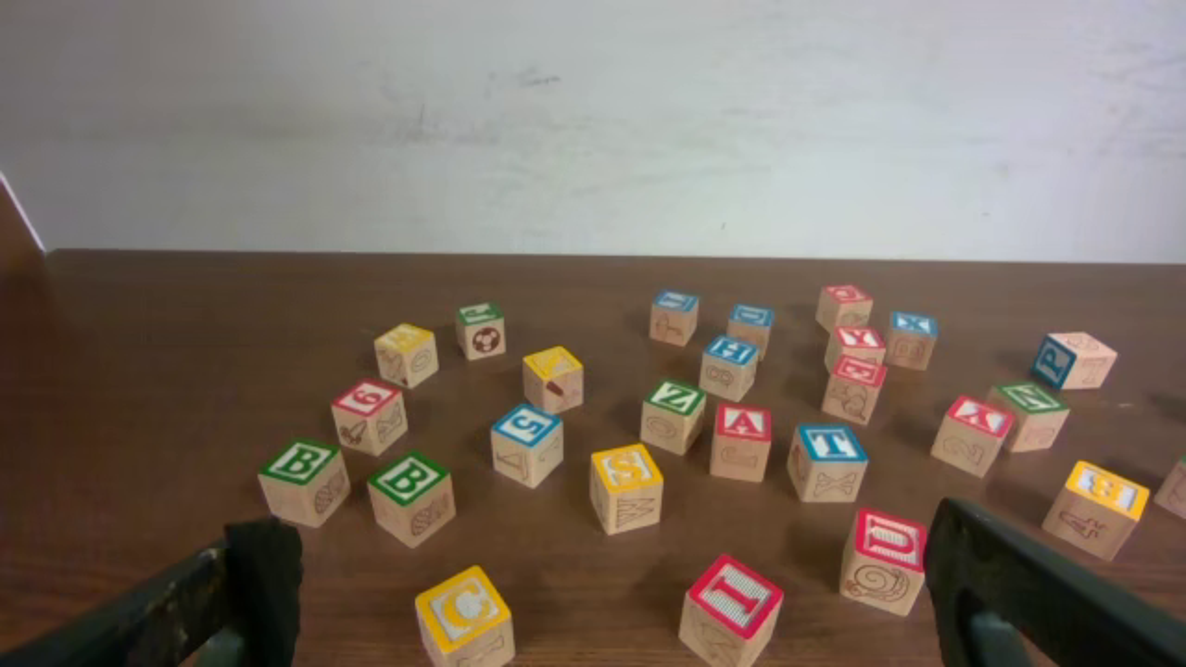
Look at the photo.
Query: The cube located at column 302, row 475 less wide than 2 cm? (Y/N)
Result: N
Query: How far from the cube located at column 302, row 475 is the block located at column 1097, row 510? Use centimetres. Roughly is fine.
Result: 40 cm
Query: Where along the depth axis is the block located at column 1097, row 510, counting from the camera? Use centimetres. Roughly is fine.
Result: 30 cm
